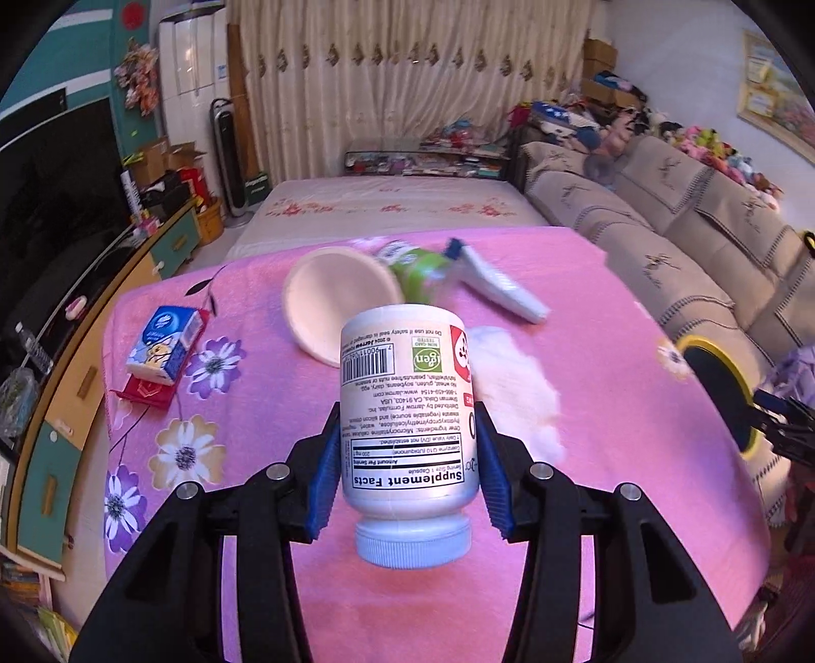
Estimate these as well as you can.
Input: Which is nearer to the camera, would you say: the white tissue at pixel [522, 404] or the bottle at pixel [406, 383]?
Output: the bottle
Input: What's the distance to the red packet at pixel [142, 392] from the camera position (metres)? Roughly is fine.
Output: about 0.19 m
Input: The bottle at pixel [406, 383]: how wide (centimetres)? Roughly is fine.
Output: about 4 cm
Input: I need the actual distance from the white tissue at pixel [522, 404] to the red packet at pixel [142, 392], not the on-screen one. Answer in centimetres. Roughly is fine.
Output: about 30 cm
